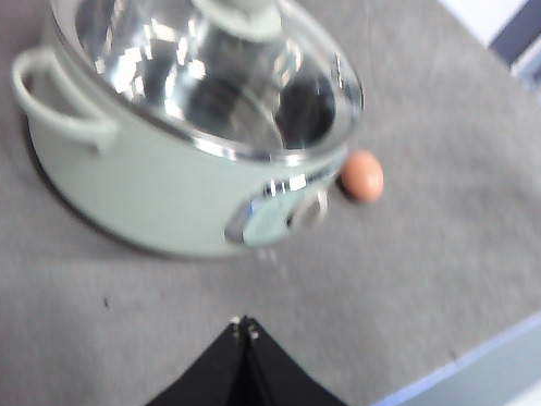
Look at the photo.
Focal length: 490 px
Distance from the jaw tips to the egg at pixel <363, 174> along the approach axis?
407 mm

If I wanted my jaws lined up with the egg at pixel <363, 174>, how far would I slide sideways?
right 128 mm

